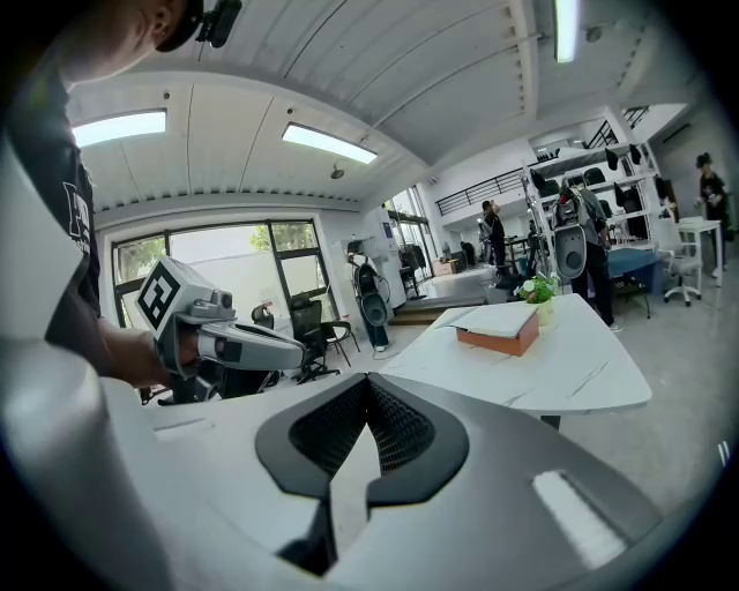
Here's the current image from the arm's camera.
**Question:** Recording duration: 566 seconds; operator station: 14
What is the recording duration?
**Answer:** The recording duration is 566 seconds.

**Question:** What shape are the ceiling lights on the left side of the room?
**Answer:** They are long, narrow rectangles.

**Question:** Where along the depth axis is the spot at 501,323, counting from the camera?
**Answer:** 0.42 metres

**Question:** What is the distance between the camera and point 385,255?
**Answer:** 3.82 metres

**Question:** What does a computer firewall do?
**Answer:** A firewall monitors network traffic and blocks connections that its rules don't allow.

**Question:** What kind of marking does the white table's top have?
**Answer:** It has thin grey, marble-like veins.

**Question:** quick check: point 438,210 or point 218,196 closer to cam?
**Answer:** point 218,196

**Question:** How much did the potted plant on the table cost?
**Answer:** I can't tell the plant's price from the photo.

